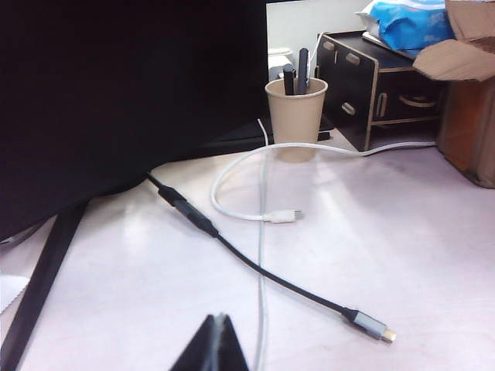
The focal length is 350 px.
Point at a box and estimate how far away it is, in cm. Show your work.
Pixel: (380, 102)
Edge pixels: (377, 45), (391, 142)
Size in pixels = √((391 − 377)² + (142 − 45)²) = 98 px
Actual size ≈ 13.0 cm
Depth = focal length × actual size ÷ size in pixels = 350 × 13.0 ÷ 98 = 46.4 cm
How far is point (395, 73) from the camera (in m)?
0.41
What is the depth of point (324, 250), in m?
0.32
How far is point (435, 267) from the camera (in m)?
0.29
